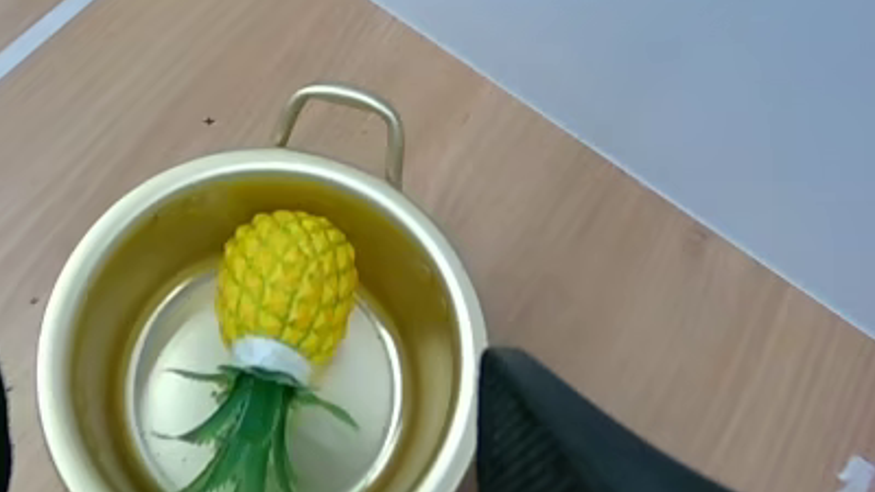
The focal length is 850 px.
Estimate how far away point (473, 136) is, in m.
0.422
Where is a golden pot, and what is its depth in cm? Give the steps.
Pixel: (92, 344)
Edges: (70, 489), (458, 260)
Apparent size = √((458 - 70)² + (489 - 260)²) = 451 px
Physical size ≈ 15.3 cm
Distance = focal length × physical size / apparent size = 850 × 15.3 / 451 = 28.8 cm
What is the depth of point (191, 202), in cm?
32.4
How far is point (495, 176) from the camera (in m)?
0.413
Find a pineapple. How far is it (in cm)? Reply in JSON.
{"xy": [285, 283], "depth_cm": 31.0}
